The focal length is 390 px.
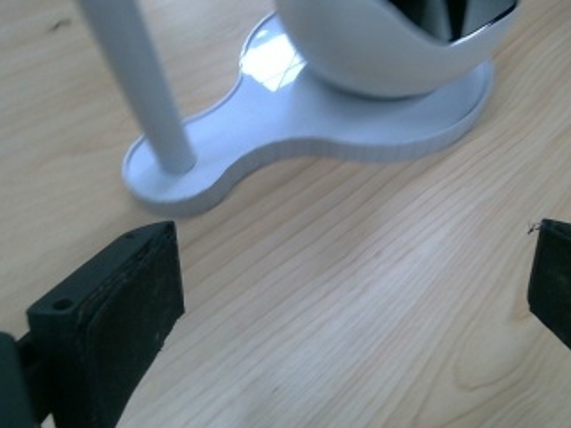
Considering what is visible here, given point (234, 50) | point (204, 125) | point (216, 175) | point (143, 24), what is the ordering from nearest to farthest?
point (143, 24), point (216, 175), point (204, 125), point (234, 50)

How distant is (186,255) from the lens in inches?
7.86

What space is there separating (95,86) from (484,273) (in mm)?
273

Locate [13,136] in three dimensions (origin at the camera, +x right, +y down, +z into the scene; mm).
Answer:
(-169, -49, 253)

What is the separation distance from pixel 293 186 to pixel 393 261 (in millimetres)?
69

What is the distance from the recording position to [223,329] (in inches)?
6.98

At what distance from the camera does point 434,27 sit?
0.175m

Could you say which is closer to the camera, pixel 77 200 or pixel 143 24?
pixel 143 24

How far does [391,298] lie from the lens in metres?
0.179

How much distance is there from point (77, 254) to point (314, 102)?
0.513 feet

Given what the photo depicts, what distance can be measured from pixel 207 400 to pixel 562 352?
0.505 feet

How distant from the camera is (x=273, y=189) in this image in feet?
0.717

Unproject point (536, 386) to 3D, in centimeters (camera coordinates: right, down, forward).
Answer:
(10.5, 7.2, 15.4)

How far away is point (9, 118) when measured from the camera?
0.262 metres

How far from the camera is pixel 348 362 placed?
6.49 inches

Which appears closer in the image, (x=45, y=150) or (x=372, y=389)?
(x=372, y=389)

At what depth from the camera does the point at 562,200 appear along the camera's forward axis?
0.204 m

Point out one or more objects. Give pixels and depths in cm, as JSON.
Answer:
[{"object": "white stand", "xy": [309, 125], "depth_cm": 22.8}]
